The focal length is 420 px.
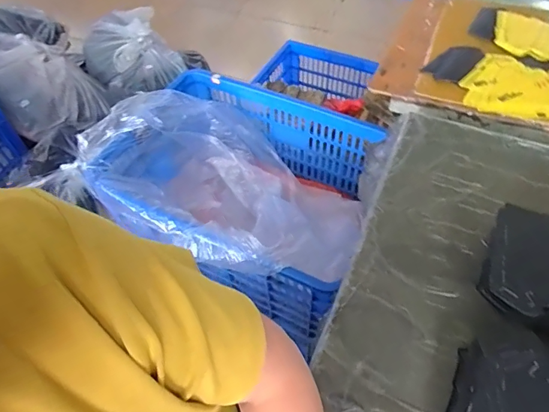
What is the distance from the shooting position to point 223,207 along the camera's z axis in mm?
1124

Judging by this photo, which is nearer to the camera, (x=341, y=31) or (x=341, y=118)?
(x=341, y=118)

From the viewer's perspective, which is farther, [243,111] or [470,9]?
[243,111]

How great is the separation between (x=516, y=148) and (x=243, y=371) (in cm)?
52.4

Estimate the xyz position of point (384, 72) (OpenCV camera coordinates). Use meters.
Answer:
(0.196, -0.237, 0.745)

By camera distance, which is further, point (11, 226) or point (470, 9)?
point (470, 9)

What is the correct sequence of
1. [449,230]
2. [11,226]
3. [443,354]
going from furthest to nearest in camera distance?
[449,230], [443,354], [11,226]

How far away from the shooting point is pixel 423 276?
508 millimetres

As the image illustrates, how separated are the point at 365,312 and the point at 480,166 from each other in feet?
0.924

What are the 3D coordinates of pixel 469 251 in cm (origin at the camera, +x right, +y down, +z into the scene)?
(24.7, 5.7, 53.0)

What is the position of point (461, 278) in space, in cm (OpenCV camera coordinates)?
(22.6, 8.8, 50.6)

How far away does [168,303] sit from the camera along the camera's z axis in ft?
0.748

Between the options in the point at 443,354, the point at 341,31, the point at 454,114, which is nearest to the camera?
the point at 443,354

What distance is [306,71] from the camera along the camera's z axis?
4.763 ft

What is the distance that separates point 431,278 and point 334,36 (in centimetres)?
193.9

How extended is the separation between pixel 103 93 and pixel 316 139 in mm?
989

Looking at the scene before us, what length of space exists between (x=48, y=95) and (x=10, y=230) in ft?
4.664

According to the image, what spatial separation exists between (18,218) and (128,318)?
6.6 centimetres

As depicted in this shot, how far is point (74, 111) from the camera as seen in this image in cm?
143.6

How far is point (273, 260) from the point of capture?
2.388 feet

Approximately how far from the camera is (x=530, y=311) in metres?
0.412

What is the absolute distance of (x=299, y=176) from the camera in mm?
1141

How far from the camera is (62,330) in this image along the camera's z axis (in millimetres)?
177
